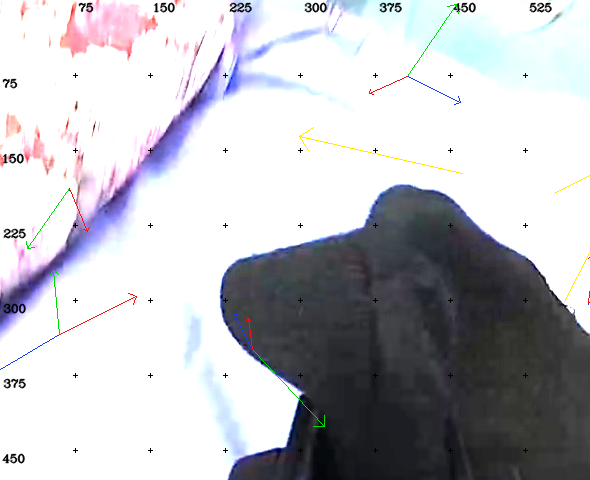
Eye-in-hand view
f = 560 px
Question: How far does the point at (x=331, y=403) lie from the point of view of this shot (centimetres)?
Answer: 10.7 cm.

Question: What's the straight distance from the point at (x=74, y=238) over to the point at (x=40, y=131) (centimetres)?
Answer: approx 9.7 cm

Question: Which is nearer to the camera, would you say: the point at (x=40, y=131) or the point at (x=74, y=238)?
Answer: Going with the point at (x=40, y=131).

